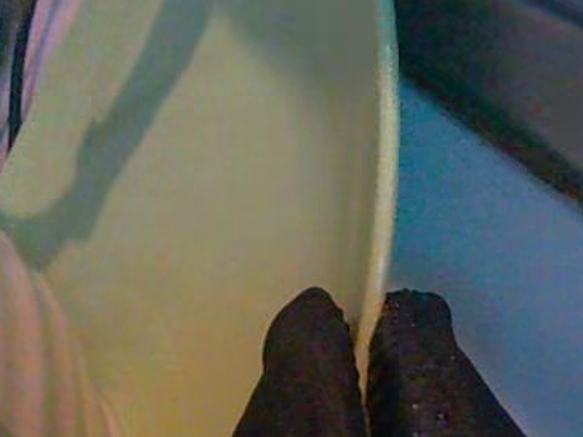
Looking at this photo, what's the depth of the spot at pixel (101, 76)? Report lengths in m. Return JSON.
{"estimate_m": 0.204}
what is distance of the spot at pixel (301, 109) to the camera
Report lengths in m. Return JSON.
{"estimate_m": 0.124}
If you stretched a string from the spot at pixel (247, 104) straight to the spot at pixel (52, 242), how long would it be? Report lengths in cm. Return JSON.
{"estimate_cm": 9.4}
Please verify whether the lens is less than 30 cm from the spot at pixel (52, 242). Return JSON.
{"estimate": true}
